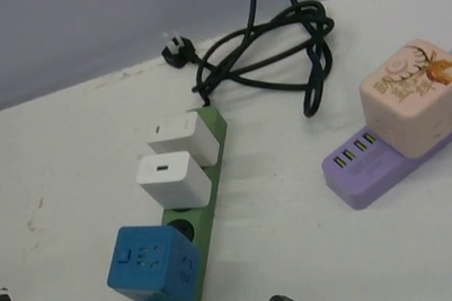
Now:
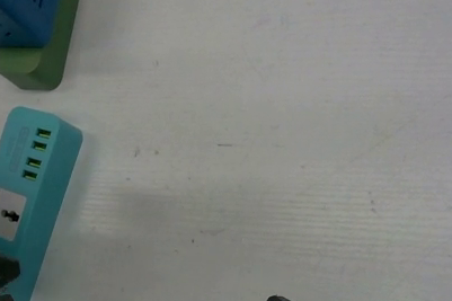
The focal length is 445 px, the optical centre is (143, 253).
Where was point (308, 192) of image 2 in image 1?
out of view
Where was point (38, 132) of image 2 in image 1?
out of view
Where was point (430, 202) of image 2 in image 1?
out of view
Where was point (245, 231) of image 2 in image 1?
out of view
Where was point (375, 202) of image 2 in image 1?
out of view
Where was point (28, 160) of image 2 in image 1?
out of view
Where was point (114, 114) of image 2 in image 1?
out of view
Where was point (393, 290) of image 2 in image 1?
out of view
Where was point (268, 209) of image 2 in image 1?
out of view
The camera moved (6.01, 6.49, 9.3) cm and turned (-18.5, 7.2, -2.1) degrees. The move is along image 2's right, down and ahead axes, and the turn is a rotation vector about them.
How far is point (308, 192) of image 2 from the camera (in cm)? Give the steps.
Same point in image 1: out of view, so can't triangulate
Estimated depth ≈ 26.8 cm
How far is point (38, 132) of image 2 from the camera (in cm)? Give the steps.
Same point in image 1: out of view, so can't triangulate
Estimated depth ≈ 31.3 cm
